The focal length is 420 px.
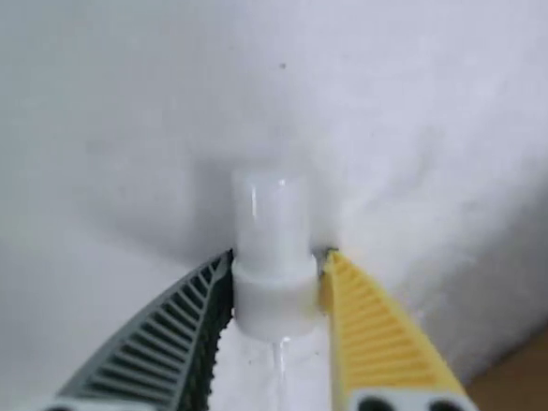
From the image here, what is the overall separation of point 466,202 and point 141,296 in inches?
3.99

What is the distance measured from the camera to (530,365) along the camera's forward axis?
14.0 centimetres

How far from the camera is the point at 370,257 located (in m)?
0.132

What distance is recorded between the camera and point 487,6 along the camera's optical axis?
99 millimetres

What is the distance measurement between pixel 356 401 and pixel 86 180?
8.7cm

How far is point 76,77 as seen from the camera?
0.102 m

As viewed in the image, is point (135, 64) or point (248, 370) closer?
point (135, 64)

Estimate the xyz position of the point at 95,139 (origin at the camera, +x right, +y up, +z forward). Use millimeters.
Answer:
(-47, 17, 110)

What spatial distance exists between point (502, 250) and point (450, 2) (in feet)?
0.245

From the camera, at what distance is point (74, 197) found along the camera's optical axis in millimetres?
117

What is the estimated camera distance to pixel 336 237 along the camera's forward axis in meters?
0.128

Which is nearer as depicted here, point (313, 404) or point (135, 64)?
point (135, 64)

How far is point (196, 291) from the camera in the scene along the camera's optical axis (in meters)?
0.108

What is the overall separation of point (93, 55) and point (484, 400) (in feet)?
0.517

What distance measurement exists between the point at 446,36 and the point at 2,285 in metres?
0.143

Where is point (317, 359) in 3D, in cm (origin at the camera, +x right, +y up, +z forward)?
(1.5, -5.2, 14.7)

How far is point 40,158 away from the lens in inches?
4.38

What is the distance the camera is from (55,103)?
105 millimetres

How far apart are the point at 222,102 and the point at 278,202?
0.030 metres

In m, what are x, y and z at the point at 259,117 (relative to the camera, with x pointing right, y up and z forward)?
(-0.004, 0.023, 0.109)
